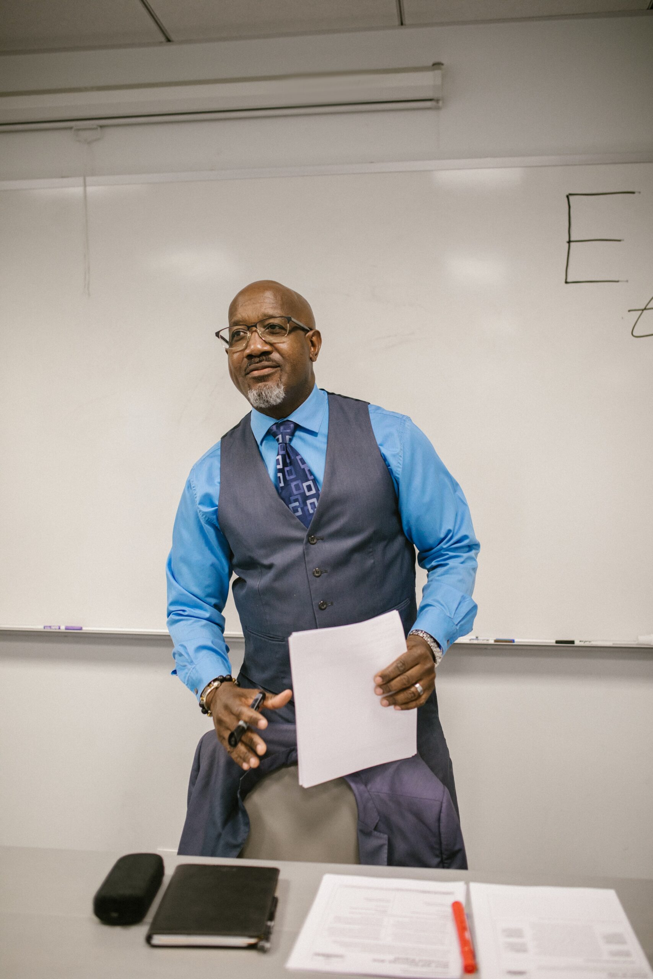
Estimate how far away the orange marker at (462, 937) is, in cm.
77.8
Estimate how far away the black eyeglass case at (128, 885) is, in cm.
84.9
